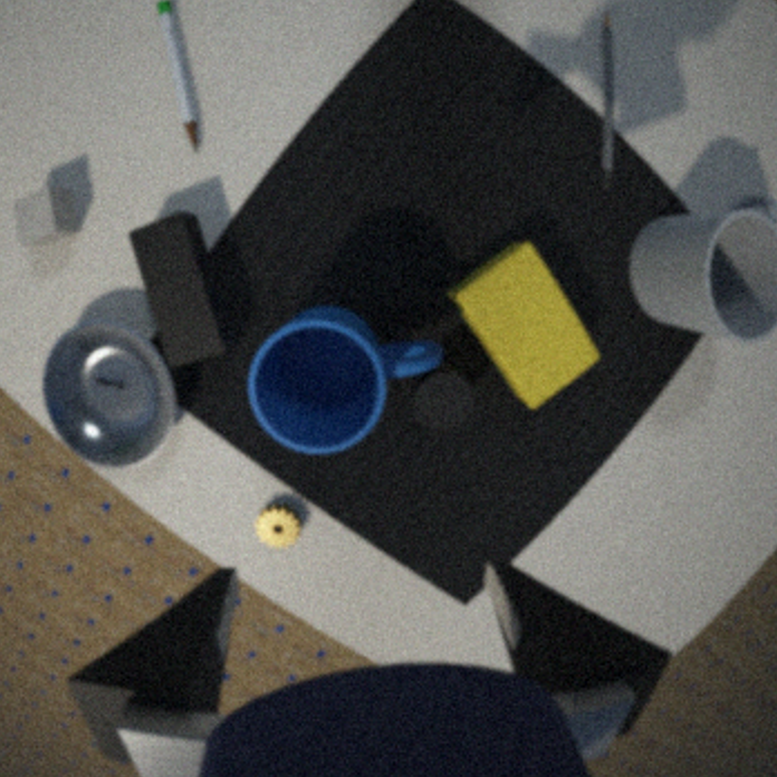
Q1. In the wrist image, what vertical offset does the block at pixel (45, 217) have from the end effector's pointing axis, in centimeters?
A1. 11.2cm up

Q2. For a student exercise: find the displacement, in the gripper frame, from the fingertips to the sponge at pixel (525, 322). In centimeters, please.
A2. 11.3cm to the right, 3.9cm up, 18.3cm forward

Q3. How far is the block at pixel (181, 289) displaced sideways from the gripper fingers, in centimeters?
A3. 9.9cm to the left

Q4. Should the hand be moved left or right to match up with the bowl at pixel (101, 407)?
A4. left

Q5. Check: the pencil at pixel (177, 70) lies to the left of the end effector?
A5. yes

